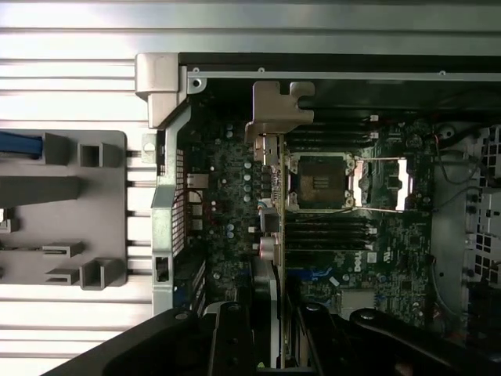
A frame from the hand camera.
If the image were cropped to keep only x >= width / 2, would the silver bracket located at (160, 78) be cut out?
Yes
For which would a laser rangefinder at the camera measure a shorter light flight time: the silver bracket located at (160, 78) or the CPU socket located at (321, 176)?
The silver bracket
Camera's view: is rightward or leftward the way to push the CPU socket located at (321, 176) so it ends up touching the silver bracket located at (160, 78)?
Leftward
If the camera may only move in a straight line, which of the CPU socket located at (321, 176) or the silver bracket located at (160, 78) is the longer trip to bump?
The CPU socket
